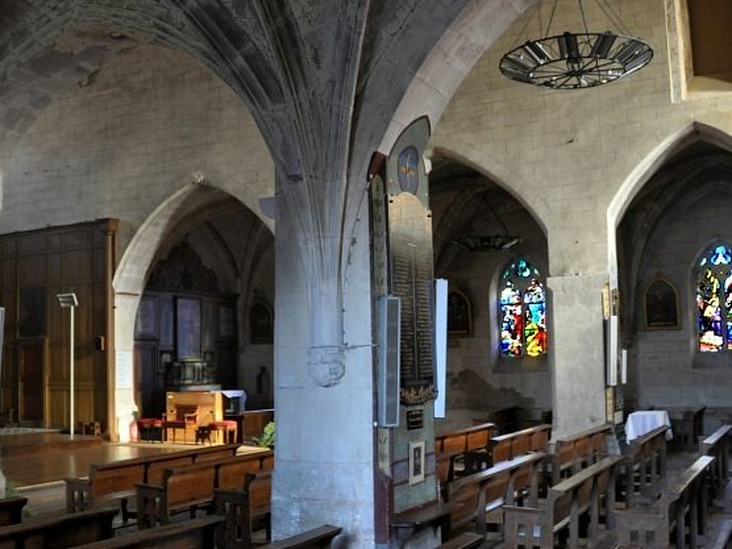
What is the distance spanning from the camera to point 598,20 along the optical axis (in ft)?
44.7

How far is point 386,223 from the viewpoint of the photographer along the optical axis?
20.7 feet

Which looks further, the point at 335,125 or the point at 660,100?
the point at 660,100

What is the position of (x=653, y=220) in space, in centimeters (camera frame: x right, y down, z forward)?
(591, -111, 1925)

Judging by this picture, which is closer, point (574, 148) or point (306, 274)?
point (306, 274)

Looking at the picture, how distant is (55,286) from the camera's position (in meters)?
17.0

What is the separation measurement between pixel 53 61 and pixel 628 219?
1367 centimetres

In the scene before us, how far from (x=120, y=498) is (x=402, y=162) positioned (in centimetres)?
409

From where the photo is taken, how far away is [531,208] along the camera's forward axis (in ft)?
45.5

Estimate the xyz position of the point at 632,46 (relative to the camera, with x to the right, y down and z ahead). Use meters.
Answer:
(2.97, -2.55, 10.42)

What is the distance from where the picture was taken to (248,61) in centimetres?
643

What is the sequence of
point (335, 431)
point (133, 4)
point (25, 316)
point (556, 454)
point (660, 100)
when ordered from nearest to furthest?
point (335, 431), point (133, 4), point (556, 454), point (660, 100), point (25, 316)

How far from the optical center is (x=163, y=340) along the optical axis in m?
19.7

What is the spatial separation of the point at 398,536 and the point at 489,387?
1497 centimetres

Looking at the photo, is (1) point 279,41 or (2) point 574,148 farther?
(2) point 574,148

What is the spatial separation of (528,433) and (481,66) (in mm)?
5840

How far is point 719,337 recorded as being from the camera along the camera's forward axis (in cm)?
1915

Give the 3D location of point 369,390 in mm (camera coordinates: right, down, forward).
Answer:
(20, 773, 6129)

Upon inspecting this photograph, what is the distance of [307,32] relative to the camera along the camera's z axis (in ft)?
20.5

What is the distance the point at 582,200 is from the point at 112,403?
8.77 meters

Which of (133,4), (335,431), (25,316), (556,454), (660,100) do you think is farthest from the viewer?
(25,316)

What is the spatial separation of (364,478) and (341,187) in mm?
1958

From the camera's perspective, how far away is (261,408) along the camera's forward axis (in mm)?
21908
